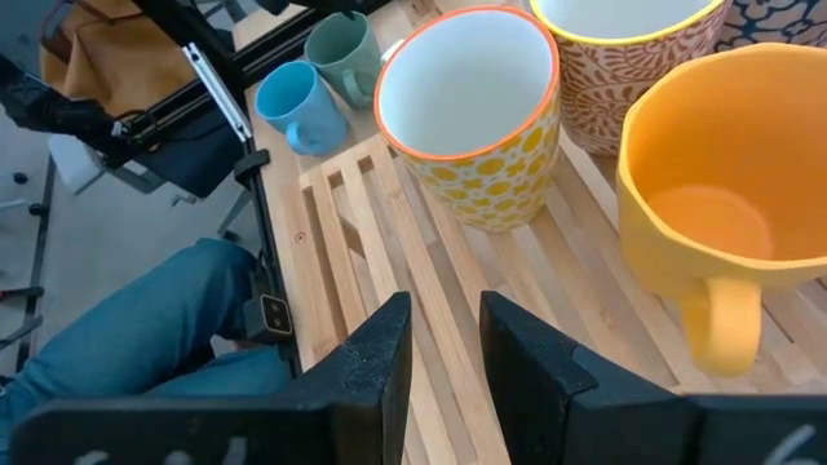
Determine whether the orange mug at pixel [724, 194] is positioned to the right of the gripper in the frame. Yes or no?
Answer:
Yes.
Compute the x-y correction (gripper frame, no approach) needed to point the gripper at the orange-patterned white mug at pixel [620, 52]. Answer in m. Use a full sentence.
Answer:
It's 0.075 m right and 0.066 m up in the gripper's frame.
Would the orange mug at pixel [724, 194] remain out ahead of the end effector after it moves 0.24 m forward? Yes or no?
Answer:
No.
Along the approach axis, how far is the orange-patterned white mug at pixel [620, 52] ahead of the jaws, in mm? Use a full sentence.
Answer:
The forward distance from the fingertips along the gripper's pointing direction to the orange-patterned white mug at pixel [620, 52] is 89 mm.
